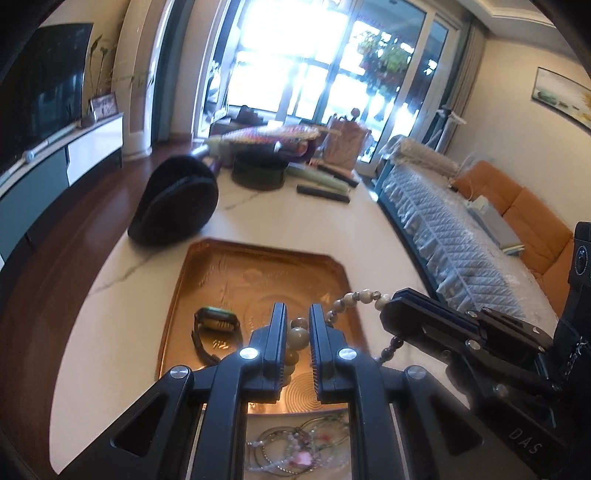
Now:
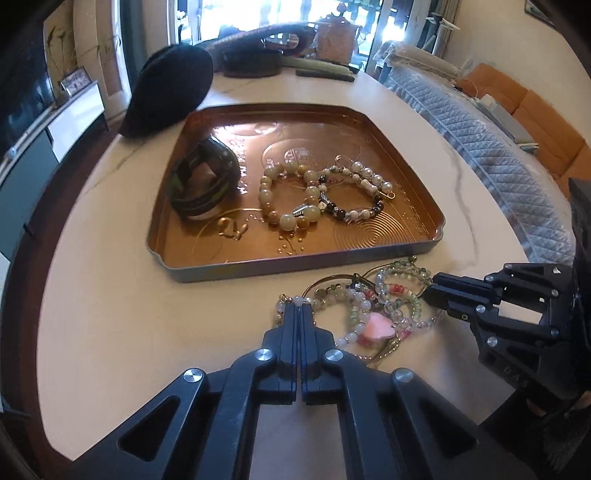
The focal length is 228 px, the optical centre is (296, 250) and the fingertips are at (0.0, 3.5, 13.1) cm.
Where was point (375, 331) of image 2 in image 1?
[300, 461]
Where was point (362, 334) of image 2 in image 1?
[292, 461]
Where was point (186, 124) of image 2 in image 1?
[188, 254]
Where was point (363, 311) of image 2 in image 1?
[295, 450]
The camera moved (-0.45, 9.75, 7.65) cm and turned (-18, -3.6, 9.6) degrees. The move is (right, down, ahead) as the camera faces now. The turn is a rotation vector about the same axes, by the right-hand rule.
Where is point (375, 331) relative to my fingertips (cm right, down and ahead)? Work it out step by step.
Same point in image 1: (300, 461)
Lens distortion: too large to triangulate
Depth by eye ≈ 13.1 cm
Right of the camera ≈ 4.9 cm
Down from the camera ≈ 5.1 cm
Offset = (right, down, depth) - fingertips = (4.9, 5.1, 13.1) - (0.0, 3.5, 13.1) = (4.9, 1.6, 0.0) cm
Would closing now pinch that exact spot? maybe
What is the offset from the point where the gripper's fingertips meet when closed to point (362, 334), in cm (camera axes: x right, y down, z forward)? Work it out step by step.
Same point in image 1: (292, 461)
Lens distortion: too large to triangulate
Depth by eye ≈ 13.4 cm
Right of the camera ≈ 4.2 cm
Down from the camera ≈ 5.4 cm
Offset = (right, down, depth) - fingertips = (4.2, 5.4, 13.4) - (0.0, 3.5, 13.1) = (4.2, 1.9, 0.3) cm
Would closing now pinch that exact spot? no
